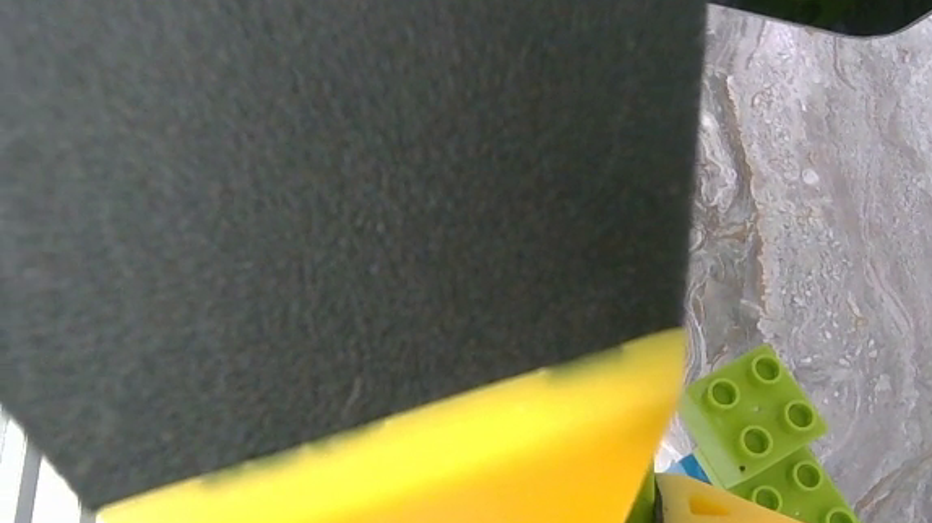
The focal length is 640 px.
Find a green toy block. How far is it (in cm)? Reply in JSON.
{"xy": [749, 416], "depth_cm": 19.0}
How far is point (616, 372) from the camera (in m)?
0.040
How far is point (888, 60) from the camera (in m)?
0.415
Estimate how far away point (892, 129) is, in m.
0.391
